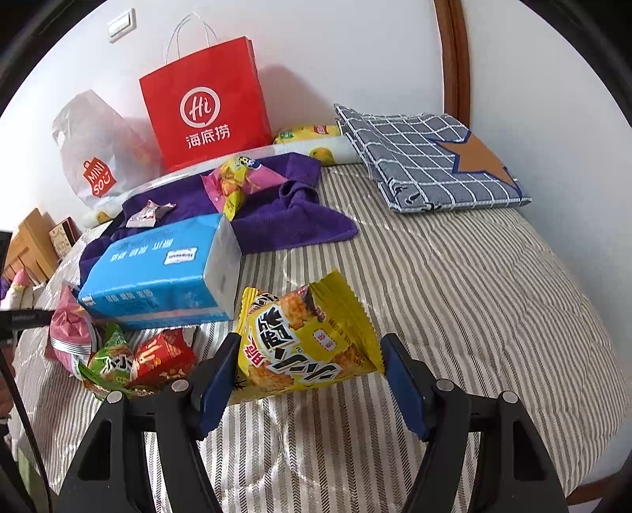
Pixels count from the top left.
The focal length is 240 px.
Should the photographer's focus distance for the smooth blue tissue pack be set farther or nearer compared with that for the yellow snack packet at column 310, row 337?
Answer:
farther
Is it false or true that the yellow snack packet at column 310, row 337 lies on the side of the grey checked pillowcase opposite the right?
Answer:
true
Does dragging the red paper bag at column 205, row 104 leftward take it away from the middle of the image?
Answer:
yes
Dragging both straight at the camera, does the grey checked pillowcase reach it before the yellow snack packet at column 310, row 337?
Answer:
no
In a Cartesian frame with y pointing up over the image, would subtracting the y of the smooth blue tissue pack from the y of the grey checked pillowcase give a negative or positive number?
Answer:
positive
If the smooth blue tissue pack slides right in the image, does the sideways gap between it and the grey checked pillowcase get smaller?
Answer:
yes
